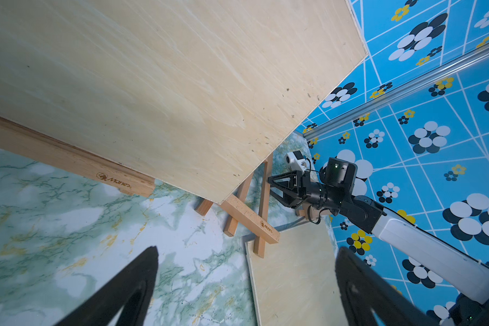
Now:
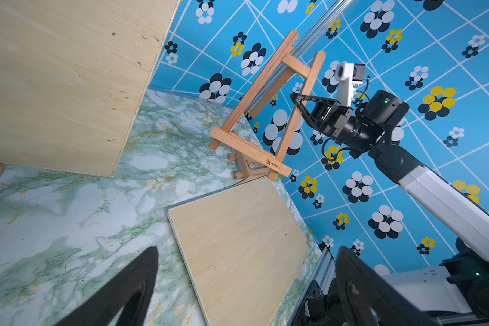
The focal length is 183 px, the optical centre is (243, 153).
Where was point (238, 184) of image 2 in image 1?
[299, 222]
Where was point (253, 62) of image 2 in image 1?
[338, 98]
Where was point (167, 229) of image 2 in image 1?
[243, 262]
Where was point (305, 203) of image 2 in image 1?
hidden
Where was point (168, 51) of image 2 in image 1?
hidden
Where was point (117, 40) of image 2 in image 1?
[287, 95]
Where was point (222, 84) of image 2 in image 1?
hidden
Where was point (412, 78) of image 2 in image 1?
out of view
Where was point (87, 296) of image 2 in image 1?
[183, 321]
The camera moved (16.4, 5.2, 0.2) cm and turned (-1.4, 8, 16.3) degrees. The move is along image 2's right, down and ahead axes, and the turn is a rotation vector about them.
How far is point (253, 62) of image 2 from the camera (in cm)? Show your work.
Match in image 1: (338, 98)
Lens distortion: small, but non-square pixels can throw off triangulation
Depth ≈ 77.0 cm
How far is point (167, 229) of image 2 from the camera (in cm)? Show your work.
Match in image 1: (243, 262)
Lens distortion: small, but non-square pixels can throw off triangulation
Depth ≈ 38.2 cm
